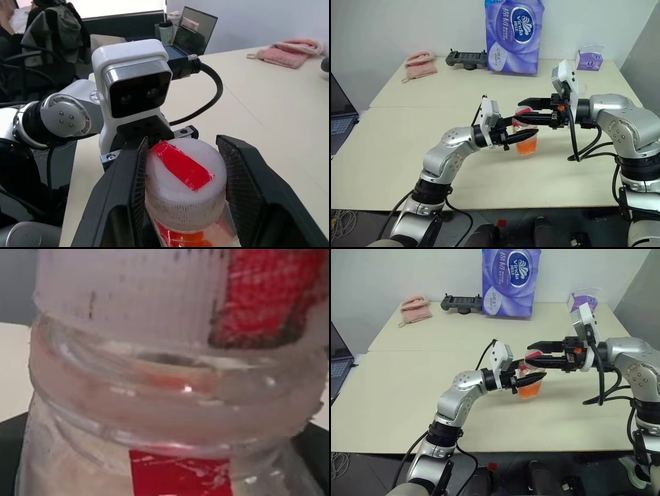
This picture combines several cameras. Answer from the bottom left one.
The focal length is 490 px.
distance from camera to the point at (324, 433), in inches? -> Maybe 3.2 in.
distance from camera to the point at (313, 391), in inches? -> Maybe 2.6 in.
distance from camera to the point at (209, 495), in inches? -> Maybe 2.5 in.
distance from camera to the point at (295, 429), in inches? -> Maybe 2.6 in.
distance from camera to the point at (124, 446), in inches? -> Maybe 2.4 in.
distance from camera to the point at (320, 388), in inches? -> Maybe 2.6 in.
